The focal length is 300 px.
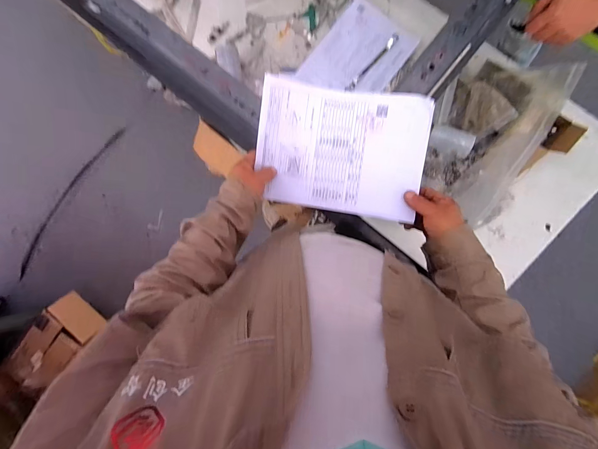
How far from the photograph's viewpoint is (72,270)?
1666mm

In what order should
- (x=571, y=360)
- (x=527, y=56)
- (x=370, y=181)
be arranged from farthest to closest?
(x=571, y=360), (x=527, y=56), (x=370, y=181)

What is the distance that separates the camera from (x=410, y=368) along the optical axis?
23.9 centimetres

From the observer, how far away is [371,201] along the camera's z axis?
1.736ft

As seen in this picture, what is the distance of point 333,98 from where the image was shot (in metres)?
0.54

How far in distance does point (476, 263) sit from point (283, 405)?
36.3 centimetres

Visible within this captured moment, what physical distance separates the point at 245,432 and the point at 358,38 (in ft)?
2.95

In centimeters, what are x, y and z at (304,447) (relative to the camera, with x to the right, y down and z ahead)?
(0.3, 14.5, 19.3)

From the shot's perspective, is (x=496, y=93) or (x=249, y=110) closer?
(x=249, y=110)

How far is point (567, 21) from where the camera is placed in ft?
1.68

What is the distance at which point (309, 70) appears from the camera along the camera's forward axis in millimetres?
784

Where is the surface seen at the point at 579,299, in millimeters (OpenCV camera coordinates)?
(1363, 366, 1445)

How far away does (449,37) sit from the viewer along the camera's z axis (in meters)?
0.51

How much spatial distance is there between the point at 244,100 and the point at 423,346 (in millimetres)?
515

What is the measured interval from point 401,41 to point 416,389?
84.1 centimetres

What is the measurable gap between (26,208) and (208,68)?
1.66 meters

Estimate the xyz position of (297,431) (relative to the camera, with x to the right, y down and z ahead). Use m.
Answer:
(-0.001, 0.140, 0.201)

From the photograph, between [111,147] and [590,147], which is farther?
[111,147]

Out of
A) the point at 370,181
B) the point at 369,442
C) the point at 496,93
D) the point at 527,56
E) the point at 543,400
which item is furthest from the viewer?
the point at 527,56

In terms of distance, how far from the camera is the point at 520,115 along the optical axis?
0.71 metres

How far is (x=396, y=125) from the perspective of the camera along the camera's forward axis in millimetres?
522

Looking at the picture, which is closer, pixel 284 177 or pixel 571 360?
pixel 284 177

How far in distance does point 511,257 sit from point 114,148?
1.85 meters
